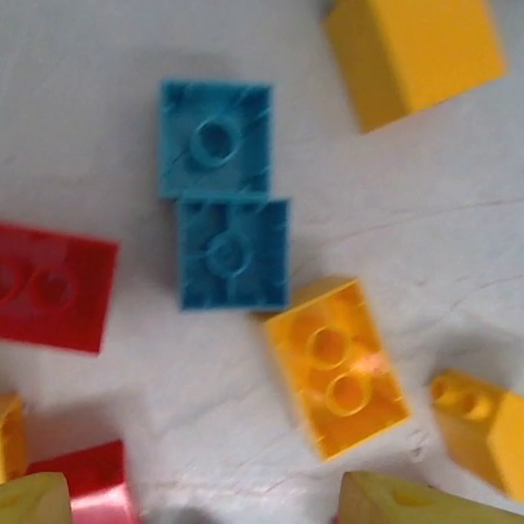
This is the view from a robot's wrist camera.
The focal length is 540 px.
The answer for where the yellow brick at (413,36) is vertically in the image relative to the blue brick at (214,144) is up.
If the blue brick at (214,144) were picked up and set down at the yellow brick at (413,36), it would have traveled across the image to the right.
